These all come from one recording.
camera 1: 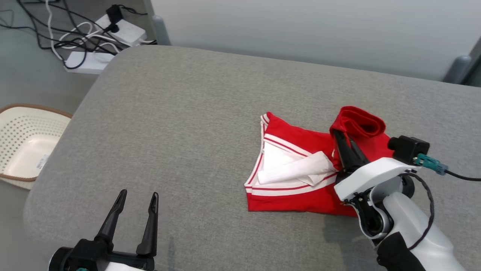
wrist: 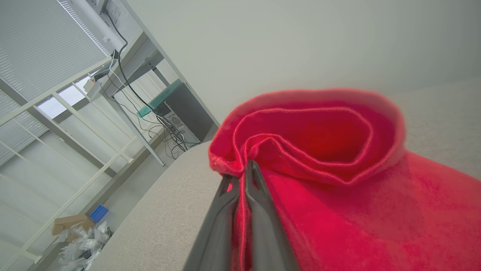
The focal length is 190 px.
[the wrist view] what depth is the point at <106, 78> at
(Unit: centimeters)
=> I'd estimate 112.1 centimetres.
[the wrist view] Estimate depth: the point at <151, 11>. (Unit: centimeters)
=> It's 61.5 centimetres away.
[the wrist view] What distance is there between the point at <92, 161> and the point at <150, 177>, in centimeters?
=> Close to 92.6 centimetres.
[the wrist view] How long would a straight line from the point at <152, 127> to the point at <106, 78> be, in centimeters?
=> Around 160.0 centimetres, point to point.
